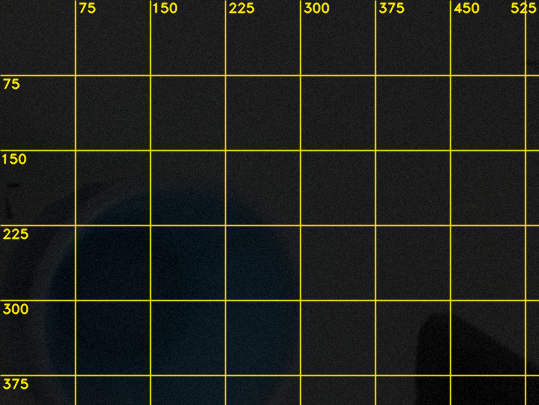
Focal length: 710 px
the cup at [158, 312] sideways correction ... Left by 1.1 cm.
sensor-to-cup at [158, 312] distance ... 24.0 cm.
